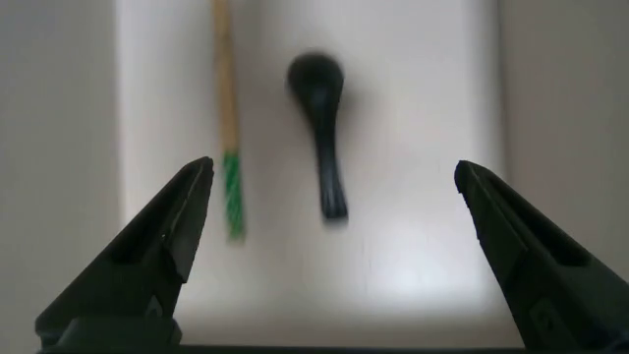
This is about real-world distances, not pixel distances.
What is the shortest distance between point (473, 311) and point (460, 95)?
181mm

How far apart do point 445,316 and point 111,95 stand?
1.074ft

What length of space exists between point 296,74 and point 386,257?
165 millimetres

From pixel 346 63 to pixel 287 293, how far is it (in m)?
0.198

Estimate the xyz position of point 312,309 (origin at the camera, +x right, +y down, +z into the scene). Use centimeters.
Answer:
(0.2, 11.1, 26.5)

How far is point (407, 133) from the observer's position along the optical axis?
0.888 feet

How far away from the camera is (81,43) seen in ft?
0.752

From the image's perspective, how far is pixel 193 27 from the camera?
0.271 meters

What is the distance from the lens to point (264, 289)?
0.874 ft

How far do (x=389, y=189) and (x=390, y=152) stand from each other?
0.100ft

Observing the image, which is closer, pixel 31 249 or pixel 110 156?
pixel 31 249

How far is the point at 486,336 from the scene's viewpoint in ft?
0.851

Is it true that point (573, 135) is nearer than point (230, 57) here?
Yes

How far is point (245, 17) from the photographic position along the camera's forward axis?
0.274 metres

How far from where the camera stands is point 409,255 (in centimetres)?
26.6

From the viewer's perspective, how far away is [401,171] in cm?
27.0

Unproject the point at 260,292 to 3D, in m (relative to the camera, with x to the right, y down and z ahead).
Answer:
(-0.041, 0.097, 0.266)

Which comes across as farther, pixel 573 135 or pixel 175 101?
pixel 175 101

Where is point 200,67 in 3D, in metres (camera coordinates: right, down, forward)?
(-0.091, -0.090, 0.271)

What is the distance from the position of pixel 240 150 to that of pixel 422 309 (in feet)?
0.656

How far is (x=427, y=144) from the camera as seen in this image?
27.0 centimetres
